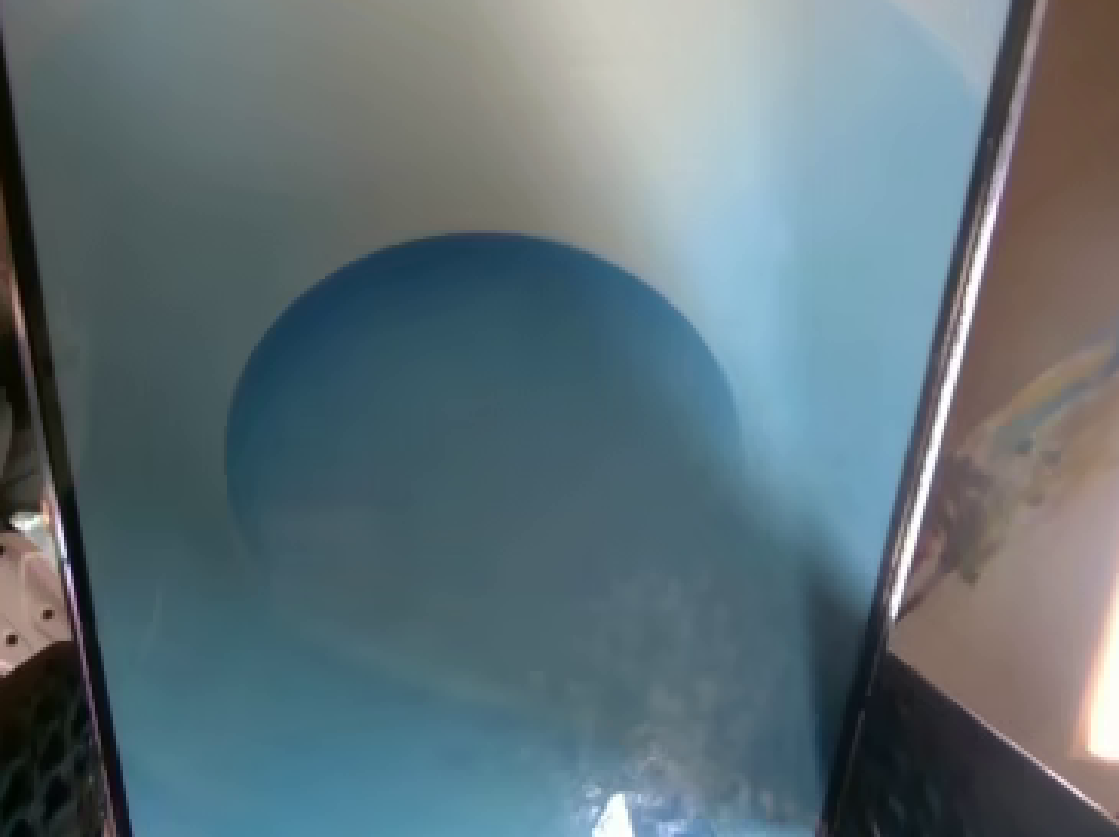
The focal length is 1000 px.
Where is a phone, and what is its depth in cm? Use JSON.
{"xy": [504, 114], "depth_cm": 6.8}
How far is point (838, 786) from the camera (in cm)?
9.0
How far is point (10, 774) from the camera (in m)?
0.074
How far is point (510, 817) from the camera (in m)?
0.093
